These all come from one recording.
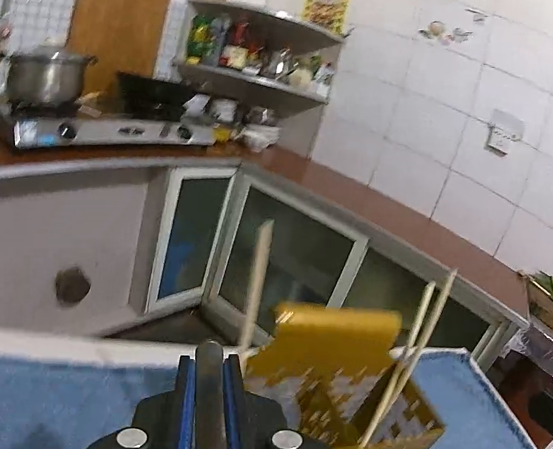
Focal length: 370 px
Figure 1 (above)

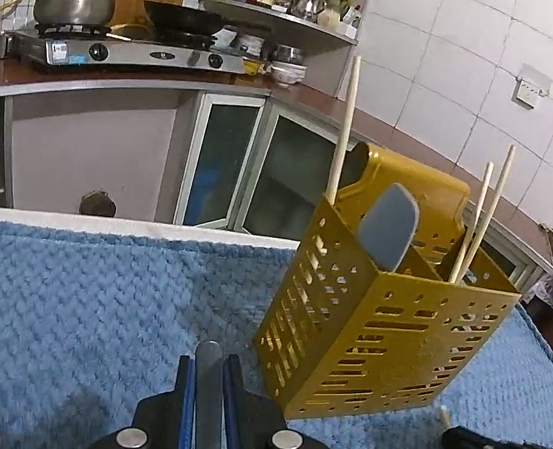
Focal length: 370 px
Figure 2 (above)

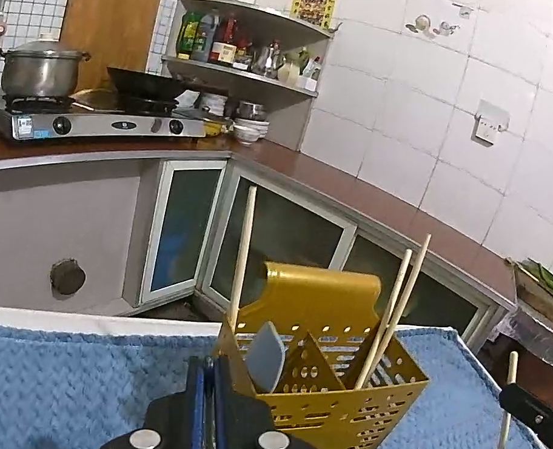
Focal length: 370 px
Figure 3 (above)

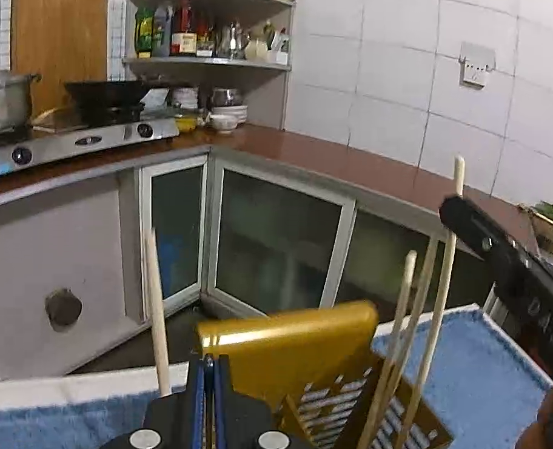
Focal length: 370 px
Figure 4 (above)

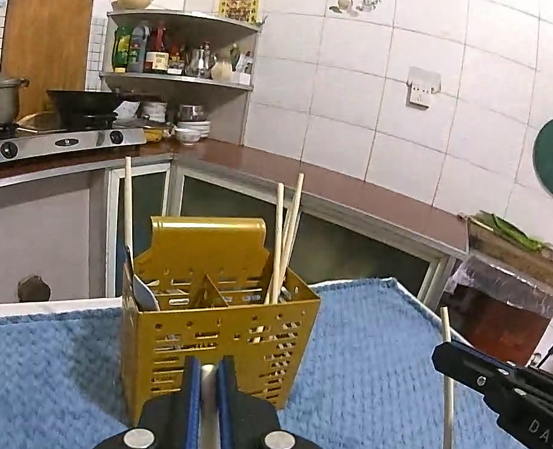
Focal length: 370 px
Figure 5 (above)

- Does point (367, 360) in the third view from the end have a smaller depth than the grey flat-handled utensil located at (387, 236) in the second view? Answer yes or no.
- no
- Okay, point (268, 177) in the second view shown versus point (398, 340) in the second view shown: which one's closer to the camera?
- point (398, 340) in the second view shown
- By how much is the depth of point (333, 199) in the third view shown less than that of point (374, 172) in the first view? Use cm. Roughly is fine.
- 49 cm
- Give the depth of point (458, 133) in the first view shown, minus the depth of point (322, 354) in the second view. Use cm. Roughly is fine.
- 125 cm
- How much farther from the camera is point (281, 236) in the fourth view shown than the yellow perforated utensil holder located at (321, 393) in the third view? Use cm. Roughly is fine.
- 107 cm
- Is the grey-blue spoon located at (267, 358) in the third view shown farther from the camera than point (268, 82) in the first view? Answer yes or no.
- no
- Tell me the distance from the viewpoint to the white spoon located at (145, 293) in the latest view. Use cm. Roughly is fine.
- 24 cm
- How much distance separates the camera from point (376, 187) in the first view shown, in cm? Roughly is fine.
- 170 cm
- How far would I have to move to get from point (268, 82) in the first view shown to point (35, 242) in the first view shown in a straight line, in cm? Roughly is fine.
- 114 cm
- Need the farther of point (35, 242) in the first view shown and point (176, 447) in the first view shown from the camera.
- point (35, 242) in the first view shown
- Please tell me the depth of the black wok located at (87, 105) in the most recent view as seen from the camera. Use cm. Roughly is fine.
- 120 cm
